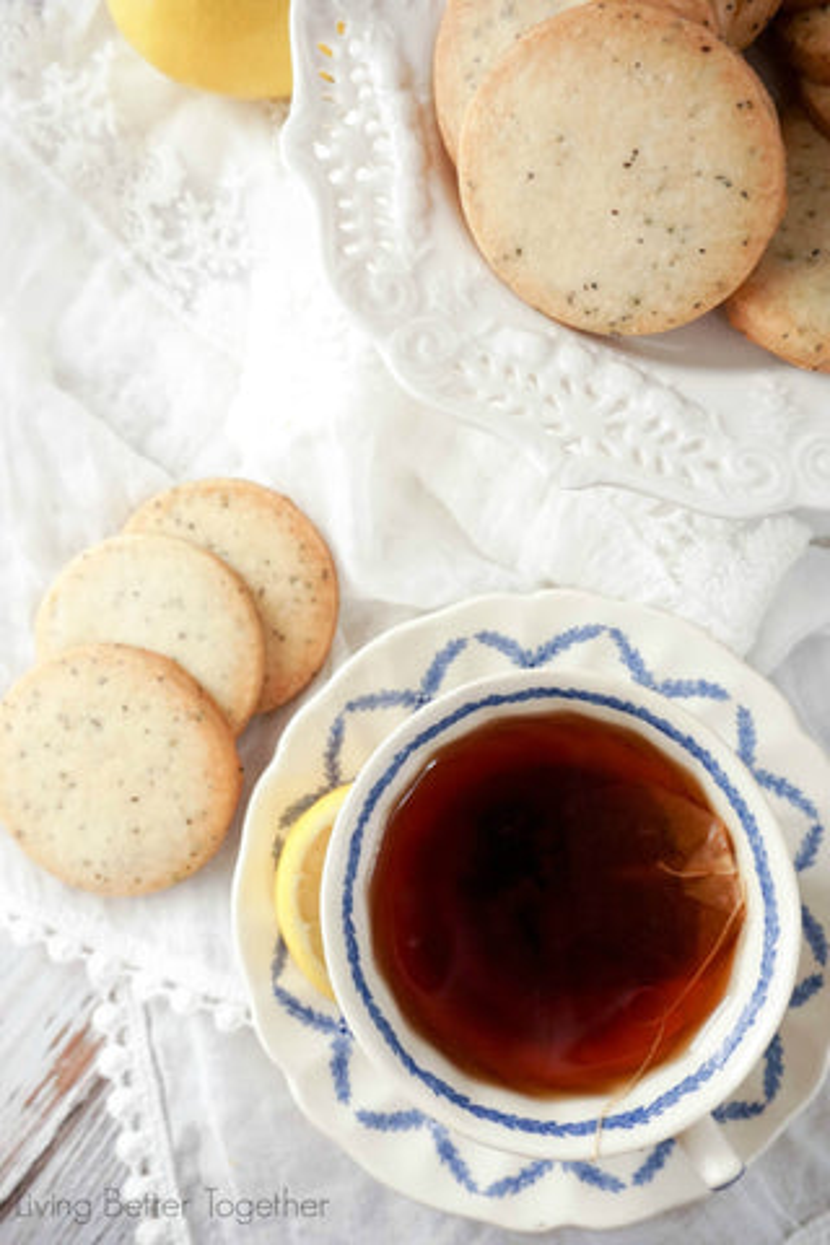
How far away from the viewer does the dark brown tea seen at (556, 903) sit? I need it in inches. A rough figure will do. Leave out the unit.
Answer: 16
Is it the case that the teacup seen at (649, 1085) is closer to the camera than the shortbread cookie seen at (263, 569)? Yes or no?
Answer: Yes
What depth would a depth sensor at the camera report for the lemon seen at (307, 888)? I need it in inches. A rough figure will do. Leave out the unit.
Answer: 17
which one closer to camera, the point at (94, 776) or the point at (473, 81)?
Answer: point at (473, 81)
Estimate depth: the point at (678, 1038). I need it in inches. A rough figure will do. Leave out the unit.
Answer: 16
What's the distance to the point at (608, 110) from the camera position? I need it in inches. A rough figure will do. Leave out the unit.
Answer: 16
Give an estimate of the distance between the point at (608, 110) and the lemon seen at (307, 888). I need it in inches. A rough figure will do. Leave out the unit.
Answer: 7
